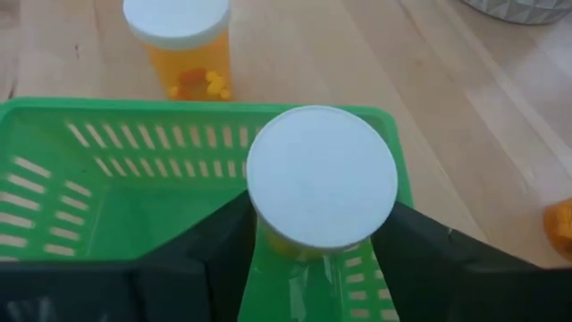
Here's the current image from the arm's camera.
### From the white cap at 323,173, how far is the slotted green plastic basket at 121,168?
4.2 inches.

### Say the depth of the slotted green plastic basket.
5.6 inches.

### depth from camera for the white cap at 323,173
3.3 inches.

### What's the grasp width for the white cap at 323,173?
1.7 inches.

